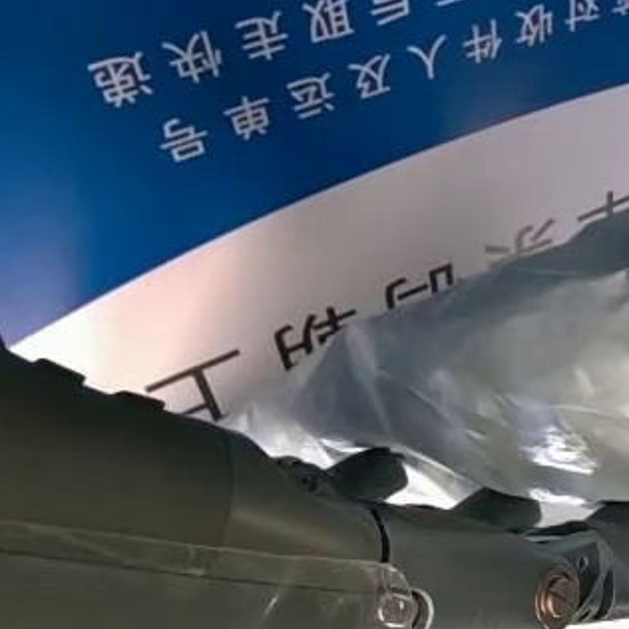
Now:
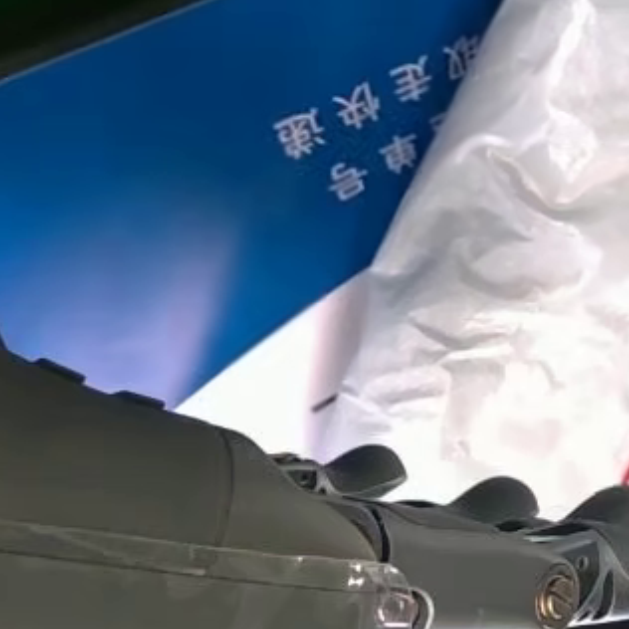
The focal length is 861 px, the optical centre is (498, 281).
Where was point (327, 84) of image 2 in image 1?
[155, 27]
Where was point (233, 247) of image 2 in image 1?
[39, 197]
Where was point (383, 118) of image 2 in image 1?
[227, 75]
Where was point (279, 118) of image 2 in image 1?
[94, 58]
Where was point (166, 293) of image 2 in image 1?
out of view
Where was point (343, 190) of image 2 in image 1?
[178, 150]
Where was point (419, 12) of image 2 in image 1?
out of view
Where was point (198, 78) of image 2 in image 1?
out of view
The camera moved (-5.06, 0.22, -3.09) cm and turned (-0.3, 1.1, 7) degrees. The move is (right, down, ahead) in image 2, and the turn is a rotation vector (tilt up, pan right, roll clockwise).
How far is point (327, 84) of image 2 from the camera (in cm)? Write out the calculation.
Same point in image 1: (155, 27)
Lens distortion: small
With the camera's turn undone = (155, 27) rotated by (0.3, -1.1, -7) degrees = (106, 65)
Parallax in x = 106 - 327 = -221 px
Pixels from centre = 106 - 498 = -392 px
Depth = (focal length * move right - pixels from centre * move ahead) / parallax = (861 * (-5.06) - (-392) * (-3.09)) / (-221) = (-4356.66 - 1211.28) / (-221) = -5567.94 / (-221) = 25.2 cm
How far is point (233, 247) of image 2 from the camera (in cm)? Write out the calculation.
Same point in image 1: (39, 197)
Lens distortion: small
With the camera's turn undone = (39, 197) rotated by (0.3, -1.1, -7) degrees = (10, 250)
Parallax in x = 10 - 233 = -223 px
Pixels from centre = 10 - 498 = -488 px
Depth = (focal length * move right - pixels from centre * move ahead) / parallax = (861 * (-5.06) - (-488) * (-3.09)) / (-223) = (-4356.66 - 1507.92) / (-223) = -5864.58 / (-223) = 26.3 cm
